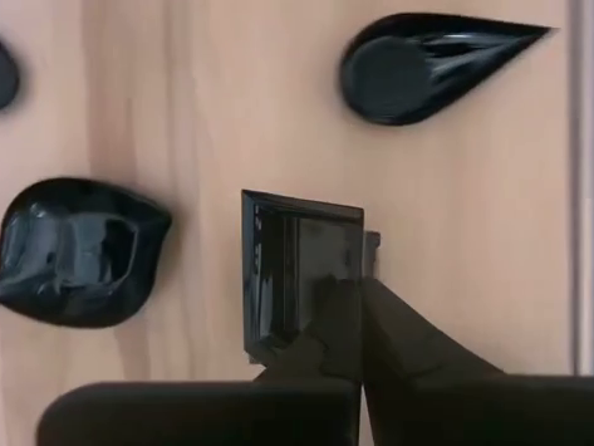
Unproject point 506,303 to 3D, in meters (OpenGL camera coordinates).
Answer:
(0.111, -0.042, -0.208)

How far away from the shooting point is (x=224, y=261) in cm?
21.3

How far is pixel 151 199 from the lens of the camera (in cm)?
25.6

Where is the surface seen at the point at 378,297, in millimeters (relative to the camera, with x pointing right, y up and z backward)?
(18, -16, -90)

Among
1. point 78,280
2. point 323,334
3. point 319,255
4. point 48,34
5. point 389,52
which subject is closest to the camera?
point 323,334

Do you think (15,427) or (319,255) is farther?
(15,427)

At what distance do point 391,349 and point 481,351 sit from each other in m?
0.167

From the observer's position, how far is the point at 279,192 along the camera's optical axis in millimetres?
209

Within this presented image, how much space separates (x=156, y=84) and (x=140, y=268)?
0.111 meters

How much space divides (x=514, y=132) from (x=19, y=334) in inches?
12.30

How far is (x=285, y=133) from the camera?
20.8 cm

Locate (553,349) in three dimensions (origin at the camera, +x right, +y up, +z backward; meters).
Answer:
(0.137, -0.068, -0.209)

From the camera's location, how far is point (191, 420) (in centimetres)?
3.6

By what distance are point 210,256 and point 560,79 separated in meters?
0.219

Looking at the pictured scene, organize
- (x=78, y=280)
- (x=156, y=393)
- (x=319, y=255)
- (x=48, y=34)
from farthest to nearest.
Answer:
(x=48, y=34) > (x=78, y=280) > (x=319, y=255) > (x=156, y=393)

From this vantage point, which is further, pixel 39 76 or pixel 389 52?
pixel 39 76

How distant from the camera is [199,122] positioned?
0.830ft

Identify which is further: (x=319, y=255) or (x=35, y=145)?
(x=35, y=145)

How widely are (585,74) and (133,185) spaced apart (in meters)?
0.263

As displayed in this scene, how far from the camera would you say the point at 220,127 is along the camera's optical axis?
0.687 ft

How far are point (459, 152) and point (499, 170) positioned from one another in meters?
0.023

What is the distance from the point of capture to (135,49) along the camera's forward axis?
25.2cm

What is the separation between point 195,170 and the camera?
0.254 m
